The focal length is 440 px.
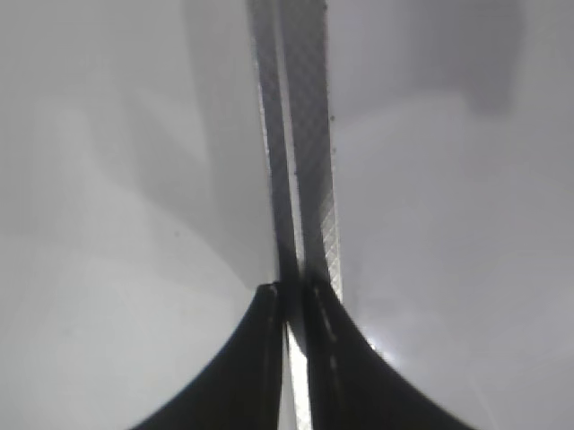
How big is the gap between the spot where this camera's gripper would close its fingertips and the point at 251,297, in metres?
0.02

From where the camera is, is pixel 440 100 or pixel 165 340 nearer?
pixel 440 100

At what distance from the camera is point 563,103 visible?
11.0 cm

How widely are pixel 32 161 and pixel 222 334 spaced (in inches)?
2.73

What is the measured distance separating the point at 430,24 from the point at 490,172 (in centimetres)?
4.1

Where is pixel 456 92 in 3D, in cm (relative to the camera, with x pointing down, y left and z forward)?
(-2.6, -4.1, 10.8)

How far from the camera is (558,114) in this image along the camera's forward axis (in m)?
0.11

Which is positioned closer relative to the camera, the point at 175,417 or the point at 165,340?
the point at 175,417

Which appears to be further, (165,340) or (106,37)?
(165,340)

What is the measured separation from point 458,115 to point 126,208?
0.09m

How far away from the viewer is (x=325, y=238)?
118 mm

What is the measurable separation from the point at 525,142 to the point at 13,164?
12.9cm

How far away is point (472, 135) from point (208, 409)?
8.8cm

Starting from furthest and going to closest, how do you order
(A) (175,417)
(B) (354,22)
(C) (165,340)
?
(C) (165,340) > (B) (354,22) > (A) (175,417)

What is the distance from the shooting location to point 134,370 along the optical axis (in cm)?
13.3

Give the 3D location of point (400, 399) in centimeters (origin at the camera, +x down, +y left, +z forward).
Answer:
(3.1, -1.7, 6.8)

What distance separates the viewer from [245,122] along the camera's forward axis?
11.1 centimetres

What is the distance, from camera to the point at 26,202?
0.12 m

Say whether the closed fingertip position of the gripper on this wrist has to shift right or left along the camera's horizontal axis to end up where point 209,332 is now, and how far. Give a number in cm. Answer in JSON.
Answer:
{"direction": "left", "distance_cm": 2.6}

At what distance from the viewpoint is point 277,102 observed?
0.11m

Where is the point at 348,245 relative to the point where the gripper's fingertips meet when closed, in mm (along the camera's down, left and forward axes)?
(-23, -14, 1)

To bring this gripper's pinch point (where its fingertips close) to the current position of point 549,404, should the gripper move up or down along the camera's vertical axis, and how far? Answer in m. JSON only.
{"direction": "down", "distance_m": 0.030}

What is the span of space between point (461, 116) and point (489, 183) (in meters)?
0.02

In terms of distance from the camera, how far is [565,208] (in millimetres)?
119

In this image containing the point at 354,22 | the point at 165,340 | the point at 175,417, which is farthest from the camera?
the point at 165,340

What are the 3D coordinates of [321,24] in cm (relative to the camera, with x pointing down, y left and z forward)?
(-4.0, -0.8, 10.2)

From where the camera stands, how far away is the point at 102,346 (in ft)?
0.43
